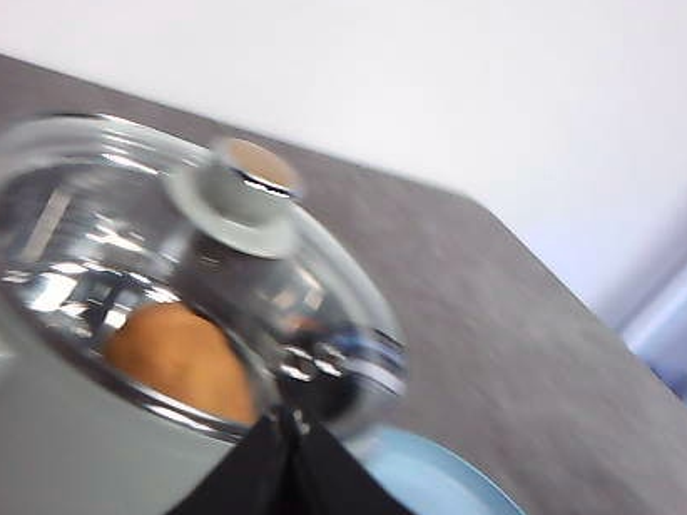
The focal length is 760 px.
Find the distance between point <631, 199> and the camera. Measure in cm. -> 151.9 cm.
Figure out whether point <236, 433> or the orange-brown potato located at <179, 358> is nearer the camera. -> Point <236, 433>.
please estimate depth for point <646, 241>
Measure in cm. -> 164.8 cm.
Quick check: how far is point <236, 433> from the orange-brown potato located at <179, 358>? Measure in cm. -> 8.5 cm.
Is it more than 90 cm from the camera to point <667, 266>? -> Yes.
